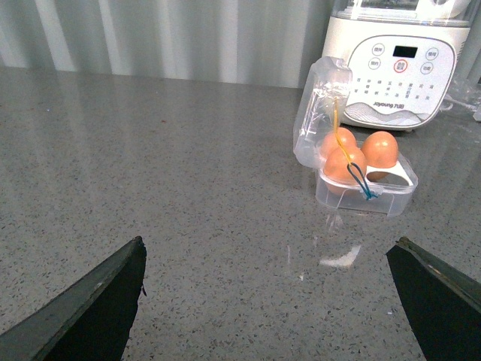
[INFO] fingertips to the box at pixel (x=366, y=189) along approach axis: 181 millimetres.
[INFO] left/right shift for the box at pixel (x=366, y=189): Right: 118 millimetres.
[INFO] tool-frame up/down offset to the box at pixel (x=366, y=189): Down: 85 millimetres.
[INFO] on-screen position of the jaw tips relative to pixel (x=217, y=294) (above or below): Above.
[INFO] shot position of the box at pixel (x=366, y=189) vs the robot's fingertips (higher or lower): Higher.
